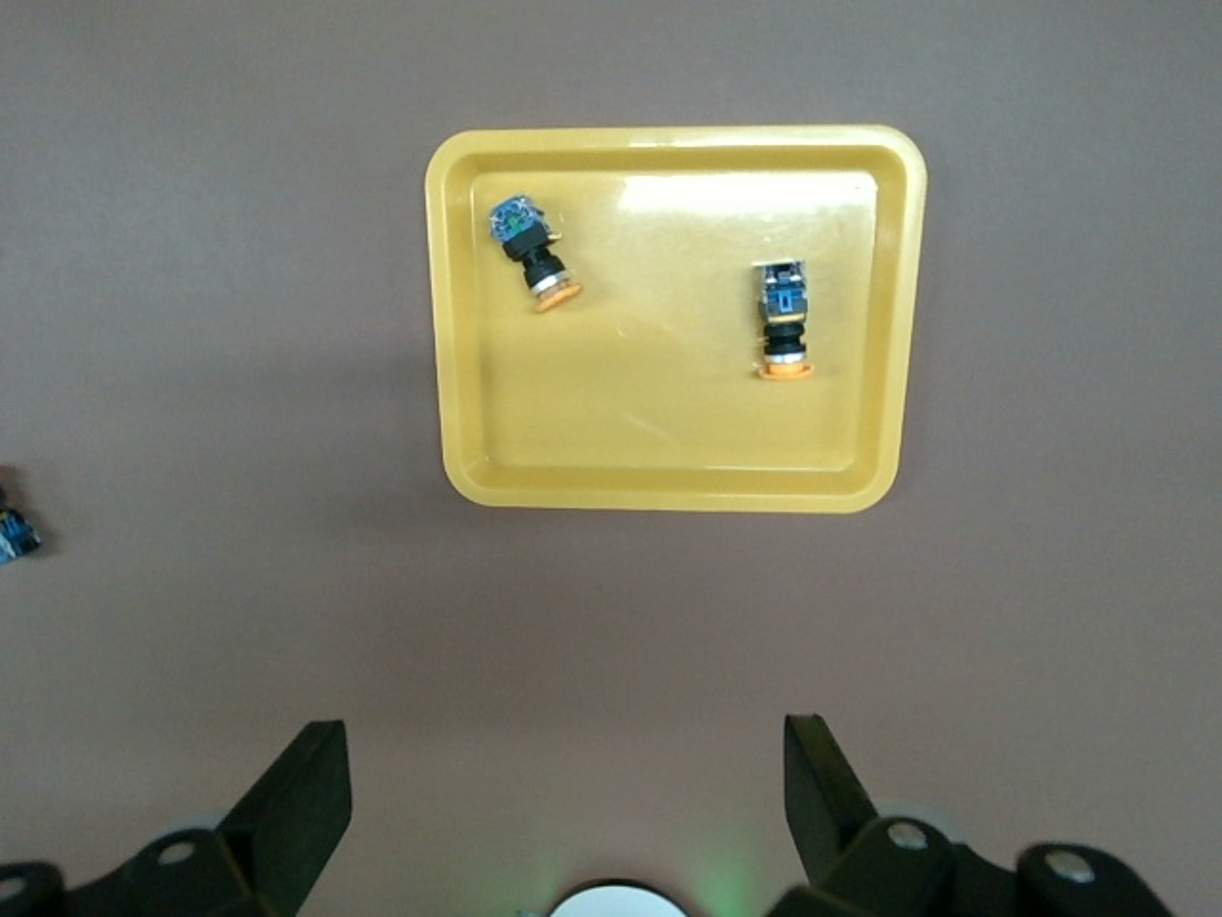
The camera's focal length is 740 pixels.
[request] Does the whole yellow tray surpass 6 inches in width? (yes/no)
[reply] yes
